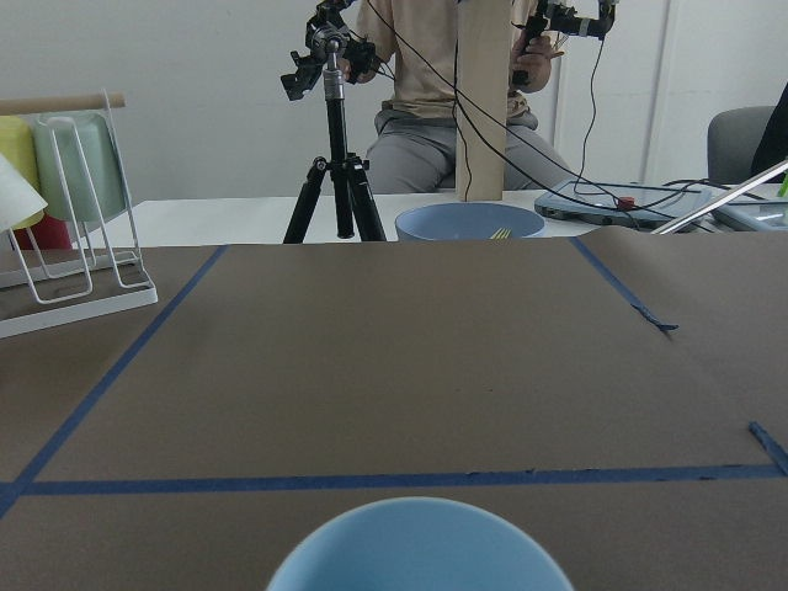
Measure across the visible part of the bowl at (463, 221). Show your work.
Physical size ≈ 19.7 cm
Edge pixels: (395, 221), (544, 221)
Apparent size = 544 − 395 = 149 px
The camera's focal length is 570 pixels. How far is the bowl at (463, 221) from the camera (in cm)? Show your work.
Distance from the camera = focal length × physical size ÷ apparent size = 570 × 19.7 ÷ 149 = 75.4 cm
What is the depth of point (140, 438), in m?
0.333
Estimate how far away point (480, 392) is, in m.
0.368
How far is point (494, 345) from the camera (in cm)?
42.4
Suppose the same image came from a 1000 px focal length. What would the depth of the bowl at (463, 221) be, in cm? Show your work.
Distance from the camera = focal length × physical size ÷ apparent size = 1000 × 19.7 ÷ 149 = 132.2 cm
